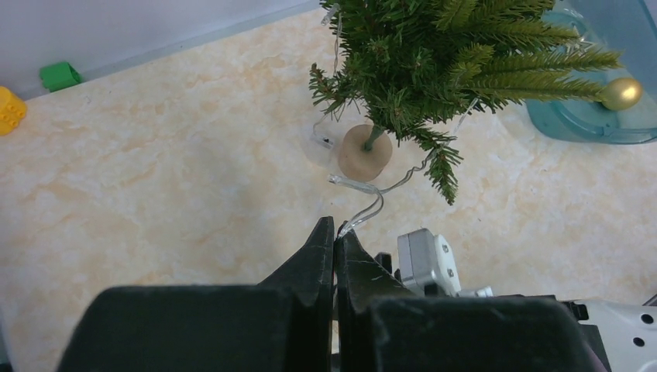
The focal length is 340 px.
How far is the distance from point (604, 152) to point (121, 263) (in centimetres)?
80.4

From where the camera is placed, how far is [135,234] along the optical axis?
0.455 metres

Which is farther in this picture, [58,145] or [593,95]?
[58,145]

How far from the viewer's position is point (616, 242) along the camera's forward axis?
21.34 inches

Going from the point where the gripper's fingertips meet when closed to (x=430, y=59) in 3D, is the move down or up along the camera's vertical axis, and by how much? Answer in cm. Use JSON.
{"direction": "up", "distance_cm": 10.5}

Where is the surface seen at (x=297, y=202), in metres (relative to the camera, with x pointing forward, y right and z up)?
(0.498, -0.055, -0.025)

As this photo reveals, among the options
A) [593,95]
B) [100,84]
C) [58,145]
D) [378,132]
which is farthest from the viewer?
[100,84]

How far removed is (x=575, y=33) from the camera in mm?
230

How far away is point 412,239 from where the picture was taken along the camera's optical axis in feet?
0.784

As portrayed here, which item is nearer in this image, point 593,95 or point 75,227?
point 593,95

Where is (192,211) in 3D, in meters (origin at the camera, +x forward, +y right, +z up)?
(0.475, -0.201, -0.036)

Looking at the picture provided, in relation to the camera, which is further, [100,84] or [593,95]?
[100,84]

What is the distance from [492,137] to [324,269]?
571 mm

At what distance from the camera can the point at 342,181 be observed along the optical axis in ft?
1.665

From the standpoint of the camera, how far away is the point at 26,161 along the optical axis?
467 millimetres

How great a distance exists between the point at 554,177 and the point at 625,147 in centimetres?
17.3

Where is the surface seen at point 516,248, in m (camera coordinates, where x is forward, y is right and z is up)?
(0.517, 0.284, -0.097)

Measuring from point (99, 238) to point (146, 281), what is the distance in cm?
8.9

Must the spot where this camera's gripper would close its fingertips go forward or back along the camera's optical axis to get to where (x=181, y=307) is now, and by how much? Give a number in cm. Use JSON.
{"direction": "back", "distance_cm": 11.6}

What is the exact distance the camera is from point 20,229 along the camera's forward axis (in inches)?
17.26

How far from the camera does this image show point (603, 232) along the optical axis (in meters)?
0.545

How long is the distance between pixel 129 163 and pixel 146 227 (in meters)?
0.100

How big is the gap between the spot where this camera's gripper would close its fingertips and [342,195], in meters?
0.361

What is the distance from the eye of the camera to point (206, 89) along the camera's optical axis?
1.766 feet

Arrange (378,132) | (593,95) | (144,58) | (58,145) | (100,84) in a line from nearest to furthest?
(593,95)
(378,132)
(58,145)
(100,84)
(144,58)

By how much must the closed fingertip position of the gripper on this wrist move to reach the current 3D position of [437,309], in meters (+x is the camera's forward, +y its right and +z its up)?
(-0.117, 0.010, 0.007)

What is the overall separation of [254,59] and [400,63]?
0.402 metres
